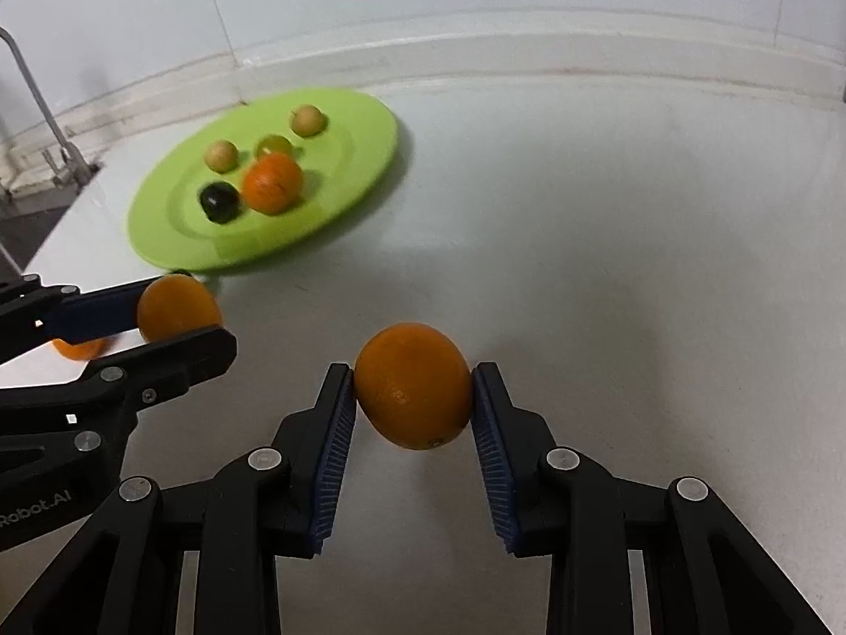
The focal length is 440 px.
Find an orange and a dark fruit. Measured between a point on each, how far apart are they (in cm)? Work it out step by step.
Orange: at (411, 376), depth ≈ 10.3 cm
Dark fruit: at (219, 201), depth ≈ 27.1 cm
Gap in the image plane ≈ 14.2 cm
Depth gap = 27.1 − 10.3 = 16.8 cm
Straight-line distance = √(gap in the image plane² + depth gap²) = √(14.2² + 16.8²) = 22.0 cm
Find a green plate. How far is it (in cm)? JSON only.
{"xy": [343, 162], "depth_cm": 30.4}
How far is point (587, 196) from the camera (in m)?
0.257
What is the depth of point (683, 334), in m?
0.181
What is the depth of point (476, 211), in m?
0.262
